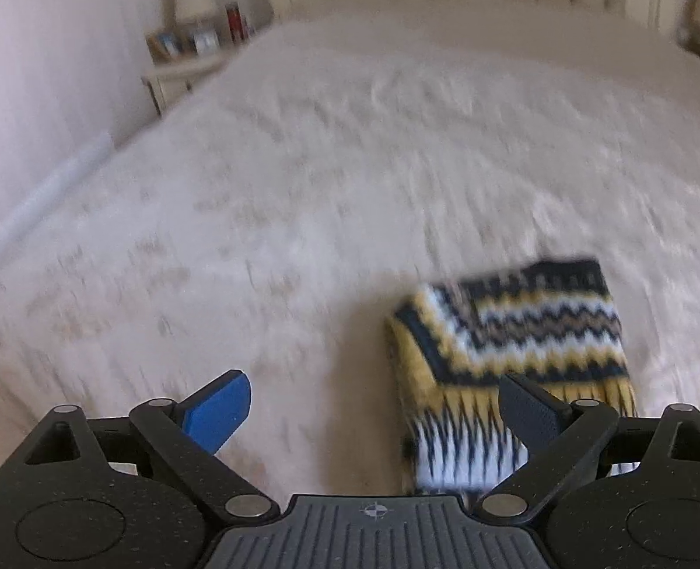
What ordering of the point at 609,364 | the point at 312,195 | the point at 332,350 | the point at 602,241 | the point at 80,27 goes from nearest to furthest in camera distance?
the point at 609,364, the point at 332,350, the point at 602,241, the point at 312,195, the point at 80,27

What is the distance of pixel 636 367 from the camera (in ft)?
1.115

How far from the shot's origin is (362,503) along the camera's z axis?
64mm

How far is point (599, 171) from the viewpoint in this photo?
575 mm

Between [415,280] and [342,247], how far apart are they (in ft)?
0.319

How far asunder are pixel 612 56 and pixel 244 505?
4.577 ft

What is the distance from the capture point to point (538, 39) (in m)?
1.070

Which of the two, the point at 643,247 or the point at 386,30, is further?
the point at 386,30

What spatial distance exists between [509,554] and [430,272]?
0.418m

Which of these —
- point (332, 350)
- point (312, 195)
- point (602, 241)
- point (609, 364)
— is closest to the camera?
point (609, 364)

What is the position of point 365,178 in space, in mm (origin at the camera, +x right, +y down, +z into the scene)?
(21, -149, 601)

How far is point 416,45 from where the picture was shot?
3.488 ft

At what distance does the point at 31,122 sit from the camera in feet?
3.287

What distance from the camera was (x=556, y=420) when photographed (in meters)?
0.096

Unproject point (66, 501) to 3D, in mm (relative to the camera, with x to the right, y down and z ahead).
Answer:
(-49, 36, 56)

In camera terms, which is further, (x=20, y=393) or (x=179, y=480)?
(x=20, y=393)

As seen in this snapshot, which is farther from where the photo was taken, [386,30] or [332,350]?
[386,30]

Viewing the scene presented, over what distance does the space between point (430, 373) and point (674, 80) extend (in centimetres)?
117.8

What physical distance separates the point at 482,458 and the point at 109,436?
26.9cm

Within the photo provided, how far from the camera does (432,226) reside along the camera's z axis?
20.27 inches

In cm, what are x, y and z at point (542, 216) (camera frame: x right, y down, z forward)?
(24.4, -8.7, 51.1)

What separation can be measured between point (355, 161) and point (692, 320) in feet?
1.660

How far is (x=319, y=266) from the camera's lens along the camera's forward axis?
477mm
